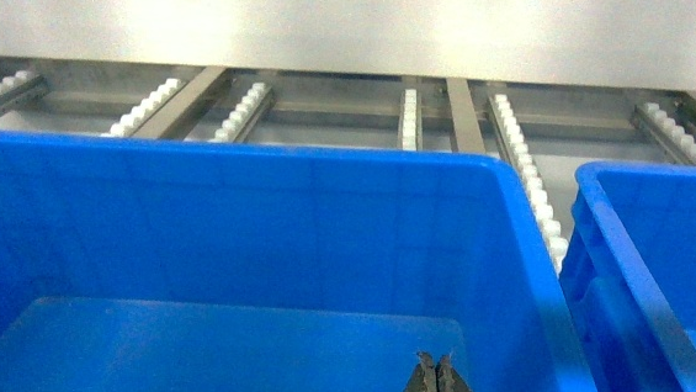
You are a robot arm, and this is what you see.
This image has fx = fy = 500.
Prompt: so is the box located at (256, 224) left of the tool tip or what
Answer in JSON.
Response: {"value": true}

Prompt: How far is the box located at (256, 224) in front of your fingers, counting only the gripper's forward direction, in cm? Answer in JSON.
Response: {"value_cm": 28.5}

